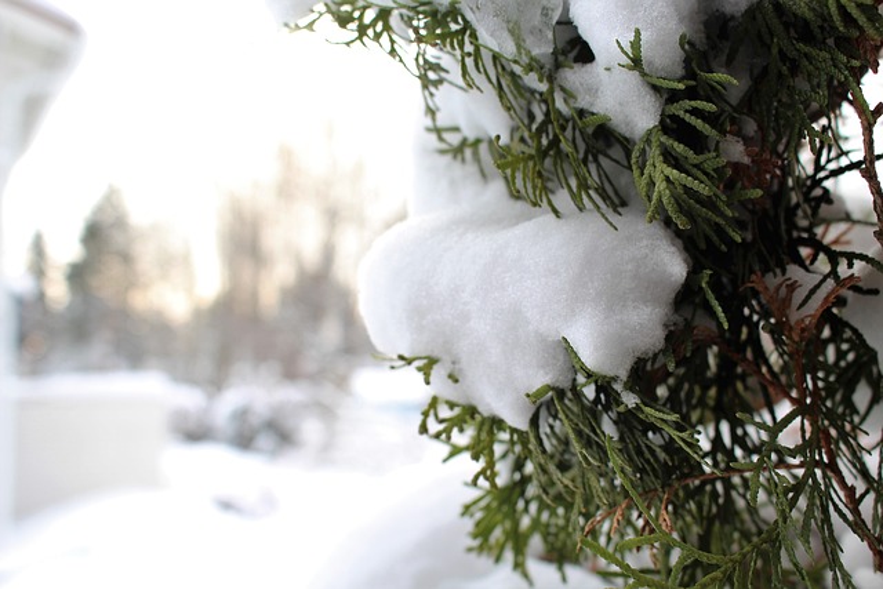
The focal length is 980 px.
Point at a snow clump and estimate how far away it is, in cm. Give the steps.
Position in the image: (519, 298)
Edge pixels: (362, 304), (679, 287)
Size in the image = sqrt((679 - 362)^2 + (304 - 287)^2) = 317 px
Actual size ≈ 14.0 cm
Depth = focal length * actual size / size in the image = 980 * 14.0 / 317 = 43.3 cm
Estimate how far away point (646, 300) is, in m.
0.411
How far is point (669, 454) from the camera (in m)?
0.441
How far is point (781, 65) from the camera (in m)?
0.400
